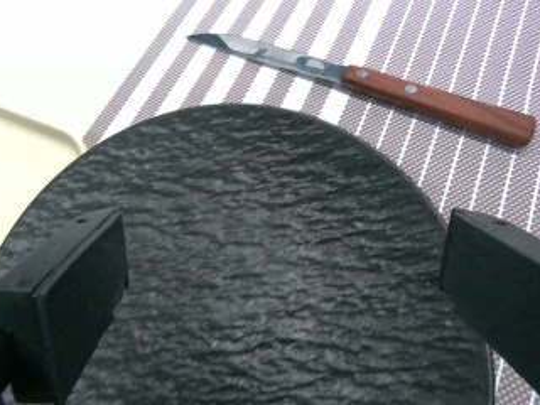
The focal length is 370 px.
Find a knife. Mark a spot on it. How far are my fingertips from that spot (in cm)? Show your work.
Where the fingertips would meet: at (278, 223), depth ≈ 11.2 cm
Knife: at (382, 80), depth ≈ 20.2 cm
Ahead = object depth - fingertip depth = 20.2 - 11.2 = 9.0 cm
Right of the fingertips ≈ 6.5 cm
Down from the fingertips ≈ -7.4 cm
Distance = √(ahead² + right² + down²) = √(9.0² + 6.5² + (-7.4)²) = 13.3 cm
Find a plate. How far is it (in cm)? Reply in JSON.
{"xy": [264, 253], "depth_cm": 16.6}
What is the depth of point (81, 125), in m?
0.23
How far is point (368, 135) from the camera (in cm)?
20.0
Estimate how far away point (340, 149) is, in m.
0.17
